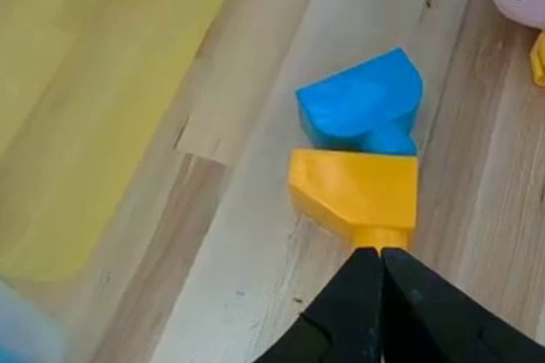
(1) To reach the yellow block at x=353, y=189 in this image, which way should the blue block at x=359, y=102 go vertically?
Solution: down
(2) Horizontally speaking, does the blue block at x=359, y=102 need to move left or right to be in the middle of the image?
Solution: left
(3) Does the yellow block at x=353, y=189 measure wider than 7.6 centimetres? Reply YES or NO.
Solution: NO
